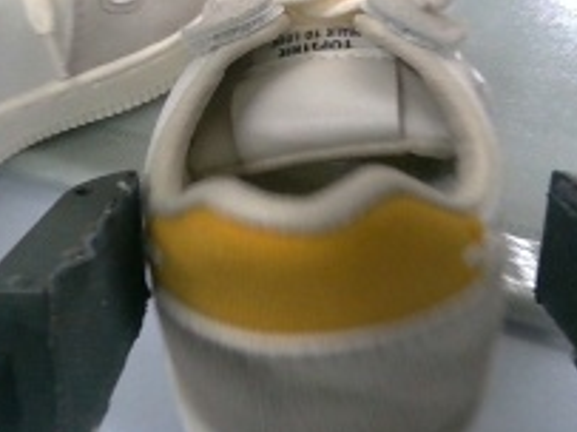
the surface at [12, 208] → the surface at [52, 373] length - 0.128 m
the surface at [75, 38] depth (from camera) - 0.171 m
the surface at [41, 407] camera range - 0.068 m
